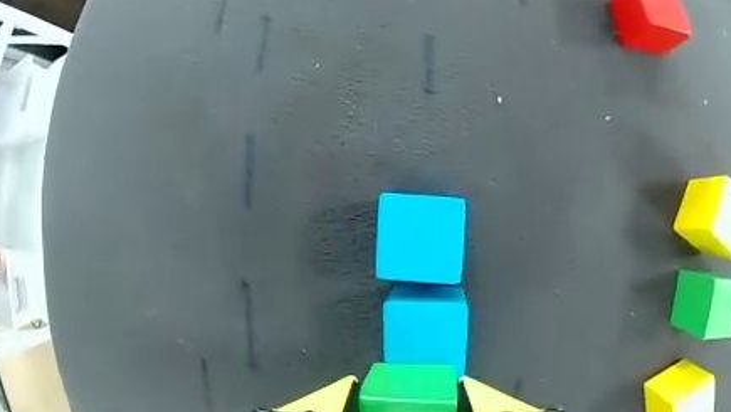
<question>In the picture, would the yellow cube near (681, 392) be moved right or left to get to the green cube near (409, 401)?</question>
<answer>left</answer>
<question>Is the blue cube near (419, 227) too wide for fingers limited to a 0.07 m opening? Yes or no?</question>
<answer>no</answer>
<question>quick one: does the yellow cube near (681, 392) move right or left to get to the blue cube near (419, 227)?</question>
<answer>left</answer>
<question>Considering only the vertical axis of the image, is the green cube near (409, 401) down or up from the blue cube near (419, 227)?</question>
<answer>down</answer>
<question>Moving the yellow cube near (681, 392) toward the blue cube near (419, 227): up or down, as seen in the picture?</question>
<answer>up</answer>
